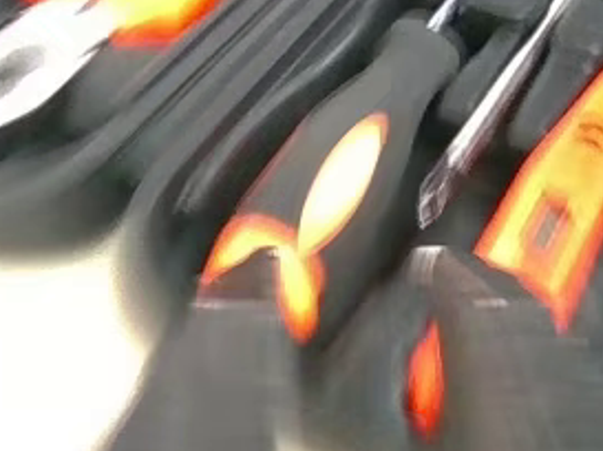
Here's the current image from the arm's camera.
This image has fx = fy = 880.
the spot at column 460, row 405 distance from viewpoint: 0.077 m.
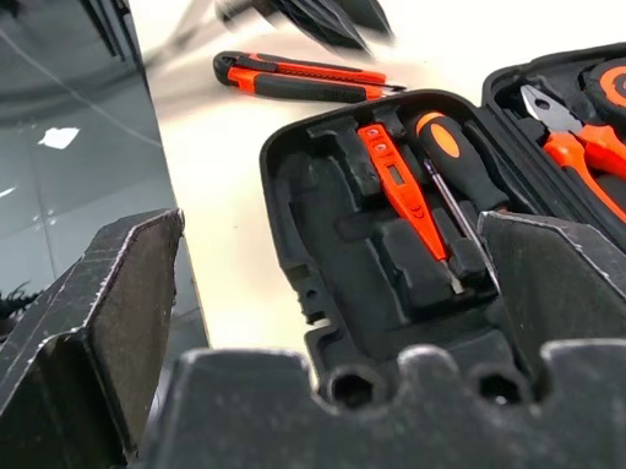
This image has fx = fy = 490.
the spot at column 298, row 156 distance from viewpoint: 0.305 m.
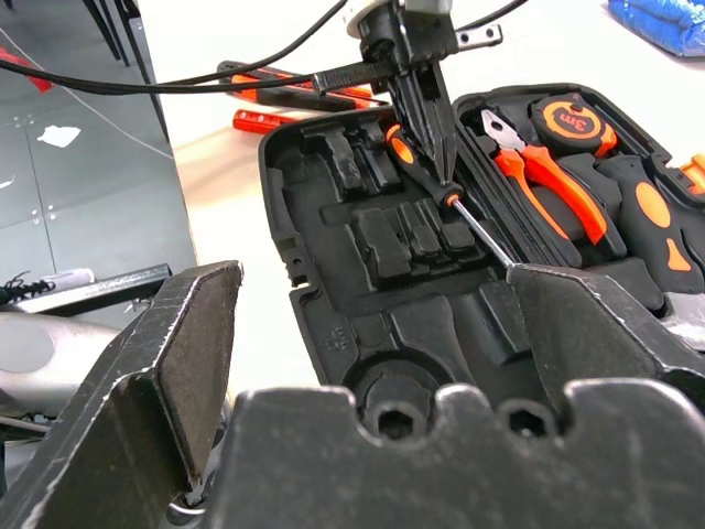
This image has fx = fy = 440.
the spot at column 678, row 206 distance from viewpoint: 0.294 m.
